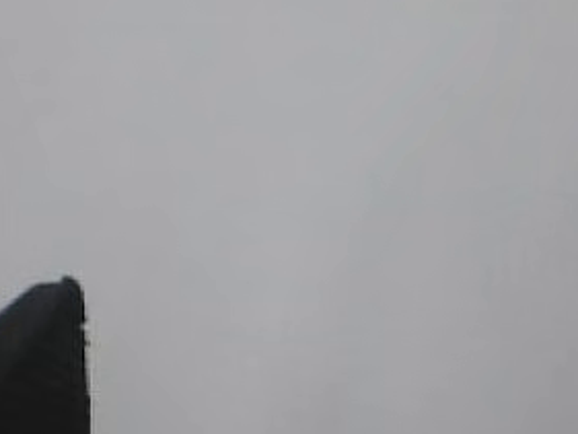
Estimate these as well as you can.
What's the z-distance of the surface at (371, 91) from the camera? Looks like 431 mm.
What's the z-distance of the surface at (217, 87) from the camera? Looks like 438 mm.
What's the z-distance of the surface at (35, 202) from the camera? Looks like 414 mm.
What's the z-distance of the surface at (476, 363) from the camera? Looks like 363 mm.
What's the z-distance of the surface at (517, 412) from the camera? Looks like 353 mm.
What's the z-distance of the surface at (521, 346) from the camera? Looks like 365 mm.
